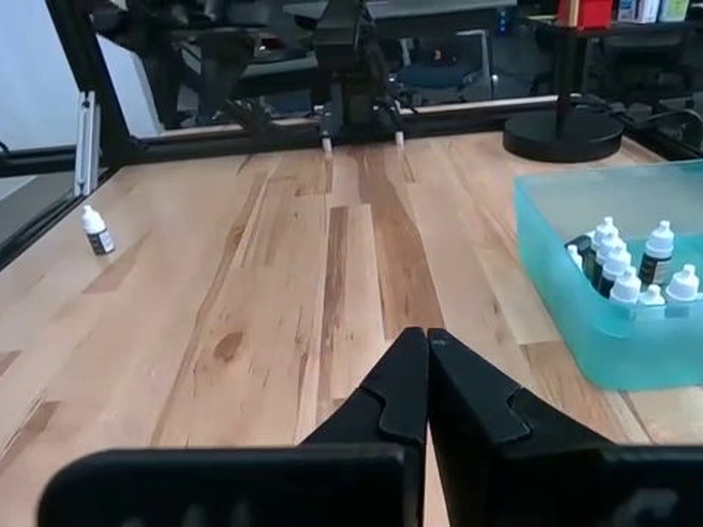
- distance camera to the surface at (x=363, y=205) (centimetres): 53
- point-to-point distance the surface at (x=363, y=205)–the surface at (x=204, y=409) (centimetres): 30
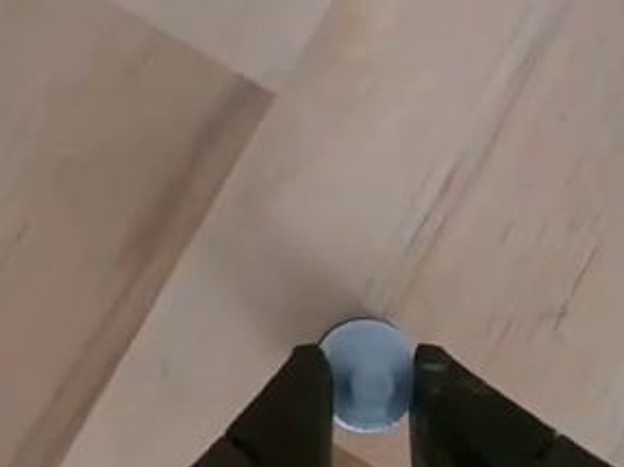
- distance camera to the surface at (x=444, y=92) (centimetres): 15
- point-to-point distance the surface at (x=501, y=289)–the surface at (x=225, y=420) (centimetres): 6
